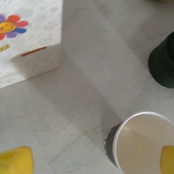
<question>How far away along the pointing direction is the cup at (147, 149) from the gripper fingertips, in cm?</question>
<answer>About 16.0 cm</answer>
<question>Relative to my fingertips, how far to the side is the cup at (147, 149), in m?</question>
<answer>Right: 0.082 m</answer>
